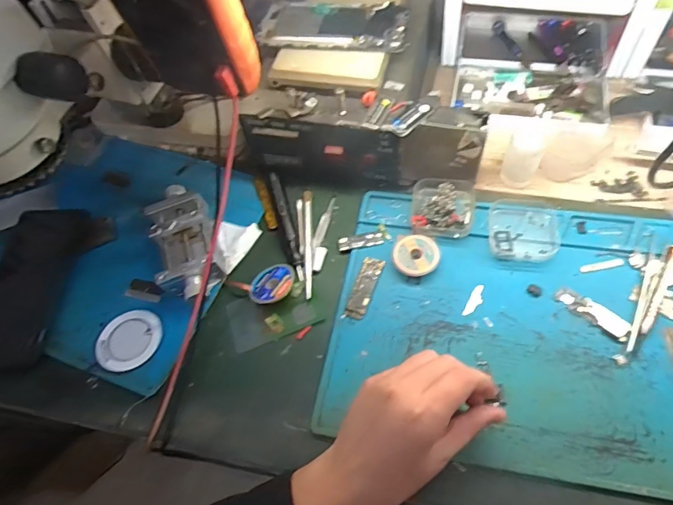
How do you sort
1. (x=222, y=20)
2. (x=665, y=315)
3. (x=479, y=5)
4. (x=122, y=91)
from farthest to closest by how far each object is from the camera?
(x=479, y=5), (x=122, y=91), (x=665, y=315), (x=222, y=20)

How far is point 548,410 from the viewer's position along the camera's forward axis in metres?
0.341

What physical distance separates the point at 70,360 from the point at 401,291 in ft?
1.007

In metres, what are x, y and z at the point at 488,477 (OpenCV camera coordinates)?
(0.117, 0.173, 0.329)

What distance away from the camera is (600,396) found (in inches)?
13.36

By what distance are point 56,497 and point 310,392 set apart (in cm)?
111.1

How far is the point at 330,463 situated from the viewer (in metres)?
0.319

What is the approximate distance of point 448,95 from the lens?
1.731 feet

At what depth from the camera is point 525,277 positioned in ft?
1.310

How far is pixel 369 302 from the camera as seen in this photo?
1.343 feet

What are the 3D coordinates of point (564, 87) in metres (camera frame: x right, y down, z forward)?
(0.278, -0.201, 0.513)

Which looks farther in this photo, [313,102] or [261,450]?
[313,102]

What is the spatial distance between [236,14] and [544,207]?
328 mm

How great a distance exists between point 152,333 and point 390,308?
0.223m

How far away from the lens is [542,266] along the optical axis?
1.318 ft

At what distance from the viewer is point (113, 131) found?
0.562 metres

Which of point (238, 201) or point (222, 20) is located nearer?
point (222, 20)

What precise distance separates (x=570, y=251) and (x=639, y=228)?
0.075 m

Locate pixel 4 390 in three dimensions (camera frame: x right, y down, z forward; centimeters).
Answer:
(-29.6, 12.3, 41.9)

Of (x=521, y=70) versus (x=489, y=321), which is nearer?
(x=489, y=321)

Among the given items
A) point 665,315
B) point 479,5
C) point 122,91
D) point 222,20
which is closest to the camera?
point 222,20

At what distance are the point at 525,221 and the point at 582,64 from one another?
0.237 meters

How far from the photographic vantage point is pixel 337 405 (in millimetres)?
369
